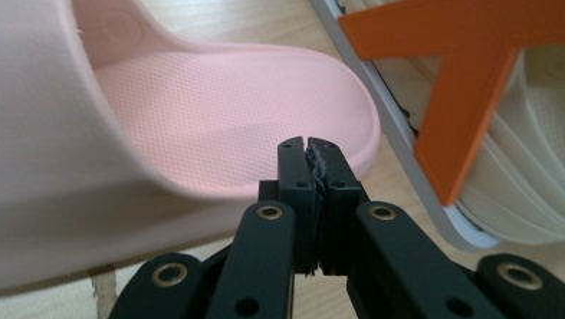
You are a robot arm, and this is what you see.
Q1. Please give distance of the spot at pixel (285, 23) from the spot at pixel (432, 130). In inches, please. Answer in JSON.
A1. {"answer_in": 4.8}

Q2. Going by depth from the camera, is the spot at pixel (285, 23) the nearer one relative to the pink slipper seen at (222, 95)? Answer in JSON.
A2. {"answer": false}

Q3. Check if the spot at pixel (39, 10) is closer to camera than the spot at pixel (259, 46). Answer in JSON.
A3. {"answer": true}

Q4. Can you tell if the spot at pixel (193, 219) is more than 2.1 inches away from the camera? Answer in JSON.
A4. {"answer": true}

